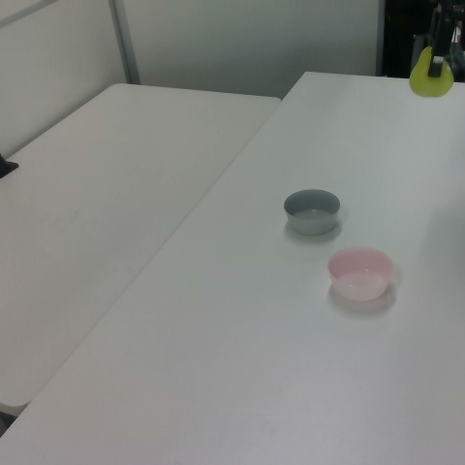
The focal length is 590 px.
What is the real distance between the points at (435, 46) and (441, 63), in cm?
4.8
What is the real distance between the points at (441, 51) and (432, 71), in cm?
4.3
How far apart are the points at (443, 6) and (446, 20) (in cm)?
3.3
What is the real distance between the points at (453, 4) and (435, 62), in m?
0.099
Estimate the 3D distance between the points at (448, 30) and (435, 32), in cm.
5.1
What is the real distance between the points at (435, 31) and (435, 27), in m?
0.009
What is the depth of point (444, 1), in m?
1.002
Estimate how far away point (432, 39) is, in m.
1.037
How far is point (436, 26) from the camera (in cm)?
103.6
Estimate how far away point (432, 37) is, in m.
1.037
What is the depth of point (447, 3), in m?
1.001
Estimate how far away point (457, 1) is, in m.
1.000
